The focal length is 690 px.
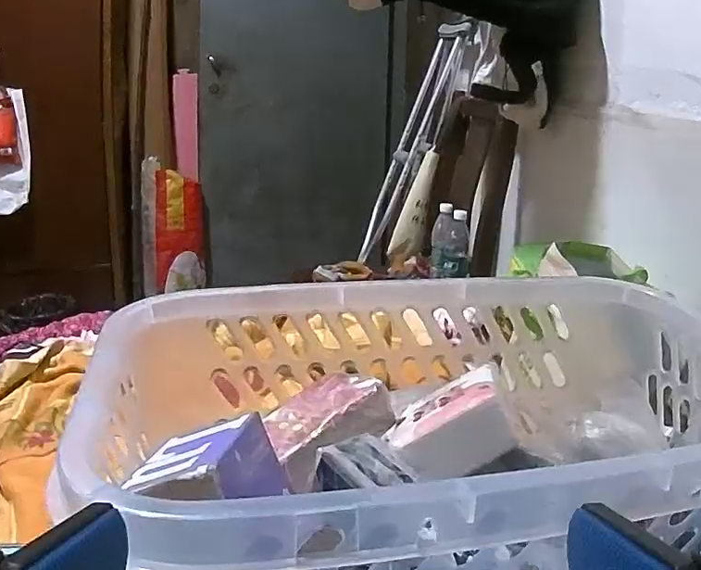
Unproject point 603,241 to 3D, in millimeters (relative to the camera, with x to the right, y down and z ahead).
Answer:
(503, -93, 1313)

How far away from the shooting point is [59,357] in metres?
1.147

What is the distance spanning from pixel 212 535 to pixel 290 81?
2.611m

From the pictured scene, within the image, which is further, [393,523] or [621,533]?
[393,523]

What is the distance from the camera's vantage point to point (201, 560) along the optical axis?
0.161 metres

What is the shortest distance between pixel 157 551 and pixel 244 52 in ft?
8.502

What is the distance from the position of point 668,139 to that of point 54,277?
2.013 metres

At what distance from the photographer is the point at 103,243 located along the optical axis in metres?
2.308

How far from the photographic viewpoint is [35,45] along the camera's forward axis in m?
2.068

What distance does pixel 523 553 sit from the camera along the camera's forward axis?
19.6cm

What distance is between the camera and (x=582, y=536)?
12.7cm

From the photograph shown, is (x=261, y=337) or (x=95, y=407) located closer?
(x=95, y=407)

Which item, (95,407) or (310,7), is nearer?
(95,407)

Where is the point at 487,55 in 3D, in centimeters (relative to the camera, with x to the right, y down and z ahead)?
(29.4, -50.0, 141.7)

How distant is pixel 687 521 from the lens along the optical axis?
0.208m

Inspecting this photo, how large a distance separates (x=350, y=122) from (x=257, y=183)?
440mm

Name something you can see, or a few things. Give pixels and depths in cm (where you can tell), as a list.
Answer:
- white box (454, 426): 25.2 cm
- clear plastic basket (439, 512)
- pink pack (336, 409): 28.9 cm
- purple box (216, 464): 19.0 cm

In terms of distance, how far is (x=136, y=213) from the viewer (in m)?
2.504
